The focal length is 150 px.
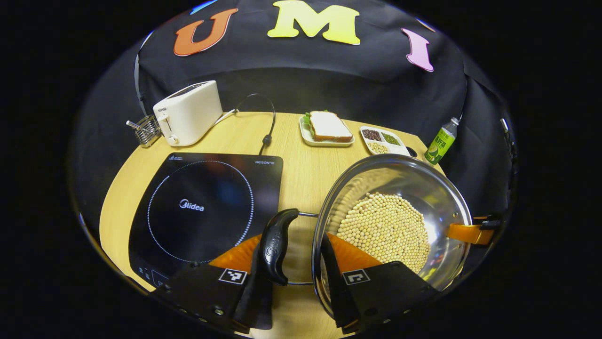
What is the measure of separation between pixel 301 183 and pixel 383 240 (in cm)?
18.5

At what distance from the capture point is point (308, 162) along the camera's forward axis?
1.085ft

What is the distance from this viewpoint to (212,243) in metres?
0.147

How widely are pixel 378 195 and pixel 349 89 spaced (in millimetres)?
499

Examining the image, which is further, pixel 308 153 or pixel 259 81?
pixel 259 81

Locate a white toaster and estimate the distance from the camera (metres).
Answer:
[188,113], 0.268 metres

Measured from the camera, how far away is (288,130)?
0.419 metres

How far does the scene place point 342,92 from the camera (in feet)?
1.620

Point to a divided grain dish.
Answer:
(383,140)

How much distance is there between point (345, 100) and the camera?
0.521 m

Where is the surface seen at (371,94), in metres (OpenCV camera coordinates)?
(0.296, -0.364, 0.487)

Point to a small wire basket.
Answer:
[146,129]

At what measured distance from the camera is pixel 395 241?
0.499ft

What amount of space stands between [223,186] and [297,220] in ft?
0.428

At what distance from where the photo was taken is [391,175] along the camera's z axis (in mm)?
189

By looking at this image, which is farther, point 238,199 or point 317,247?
point 238,199

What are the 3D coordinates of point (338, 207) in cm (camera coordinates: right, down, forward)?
(4.5, 4.5, 16.4)

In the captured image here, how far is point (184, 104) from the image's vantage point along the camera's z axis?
0.241 metres

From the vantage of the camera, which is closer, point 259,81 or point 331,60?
point 331,60

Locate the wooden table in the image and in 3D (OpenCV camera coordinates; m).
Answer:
(296,165), at (-0.006, -0.019, 0.321)

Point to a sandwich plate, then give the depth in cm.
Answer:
(327, 128), 37.6 cm

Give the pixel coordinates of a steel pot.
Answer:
(439, 197)

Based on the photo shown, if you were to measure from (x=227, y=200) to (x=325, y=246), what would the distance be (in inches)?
6.04
